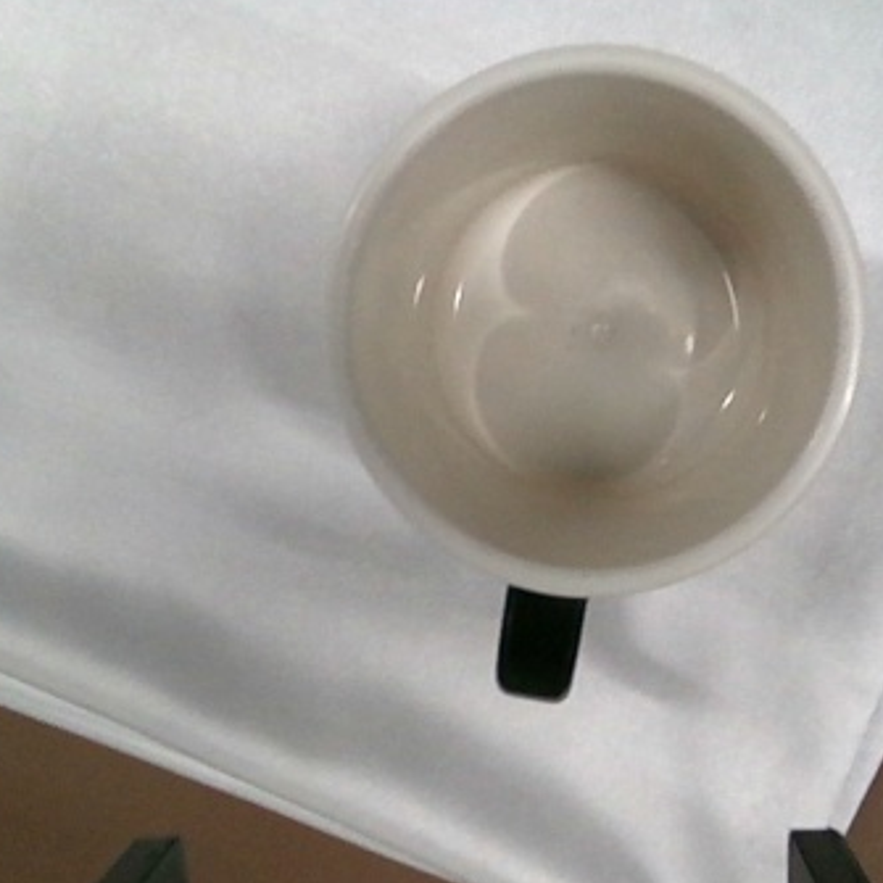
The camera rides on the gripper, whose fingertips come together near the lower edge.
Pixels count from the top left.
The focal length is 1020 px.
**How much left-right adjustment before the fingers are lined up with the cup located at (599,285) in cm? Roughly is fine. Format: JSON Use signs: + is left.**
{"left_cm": -2}

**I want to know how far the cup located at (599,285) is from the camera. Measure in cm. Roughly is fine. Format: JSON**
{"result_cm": 26}

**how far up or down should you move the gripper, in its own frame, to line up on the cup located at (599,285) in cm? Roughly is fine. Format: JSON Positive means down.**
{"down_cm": -10}

